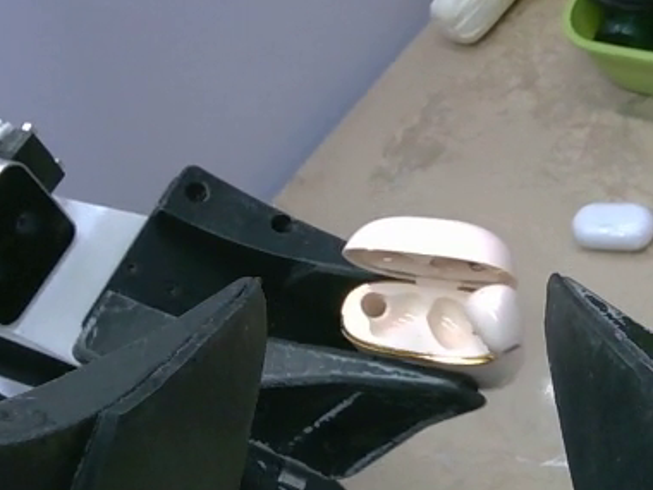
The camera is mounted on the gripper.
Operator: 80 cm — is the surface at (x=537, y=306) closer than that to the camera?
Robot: yep
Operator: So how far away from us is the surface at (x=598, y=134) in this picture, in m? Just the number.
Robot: 0.601
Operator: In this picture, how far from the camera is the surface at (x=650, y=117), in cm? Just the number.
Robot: 57.9
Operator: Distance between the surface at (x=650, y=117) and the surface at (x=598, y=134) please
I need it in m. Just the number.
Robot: 0.048
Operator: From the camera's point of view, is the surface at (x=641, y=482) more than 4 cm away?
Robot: yep
